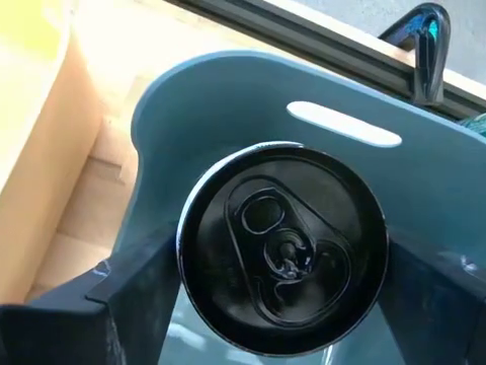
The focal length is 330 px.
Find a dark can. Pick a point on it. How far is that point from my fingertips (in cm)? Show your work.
Where the fingertips would meet: pixel (281, 237), depth ≈ 10.9 cm
Dark can: pixel (284, 239), depth ≈ 8.8 cm
Ahead = object depth − fingertip depth = 8.8 − 10.9 = -2.1 cm
Right of the fingertips ≈ -0.1 cm
Down from the fingertips ≈ -0.3 cm
Total distance = √(ahead² + right² + down²) = √((-2.1)² + (-0.1)² + (-0.3)²) = 2.1 cm
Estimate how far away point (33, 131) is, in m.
0.112
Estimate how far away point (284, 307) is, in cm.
8.8
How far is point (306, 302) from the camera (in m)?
0.088
